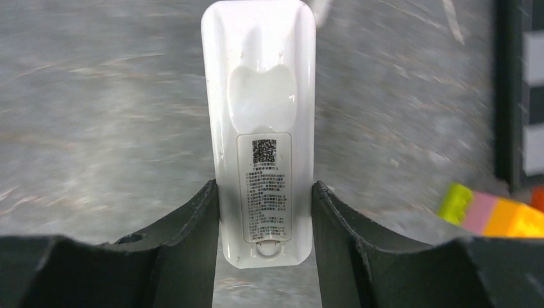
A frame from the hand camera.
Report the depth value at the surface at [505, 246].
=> 3.4 cm
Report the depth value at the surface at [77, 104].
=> 17.4 cm
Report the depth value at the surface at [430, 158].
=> 22.9 cm
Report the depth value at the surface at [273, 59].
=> 11.5 cm
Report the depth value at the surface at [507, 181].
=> 22.7 cm
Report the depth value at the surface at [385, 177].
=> 22.3 cm
